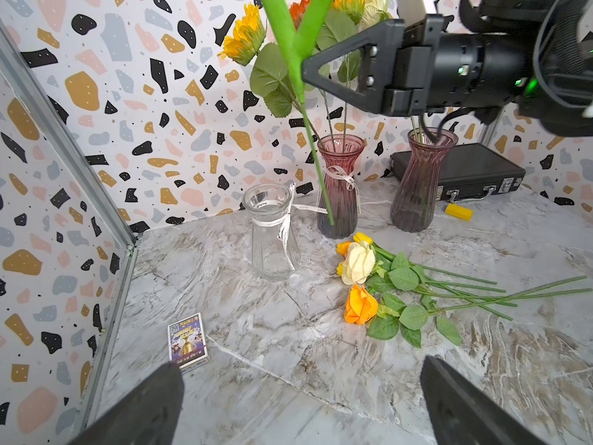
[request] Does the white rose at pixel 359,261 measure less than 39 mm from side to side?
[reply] no
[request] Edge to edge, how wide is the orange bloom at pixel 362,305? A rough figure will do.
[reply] roughly 56 mm
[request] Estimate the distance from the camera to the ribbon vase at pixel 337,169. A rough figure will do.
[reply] roughly 508 mm
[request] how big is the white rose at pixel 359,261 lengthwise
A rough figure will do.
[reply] roughly 86 mm
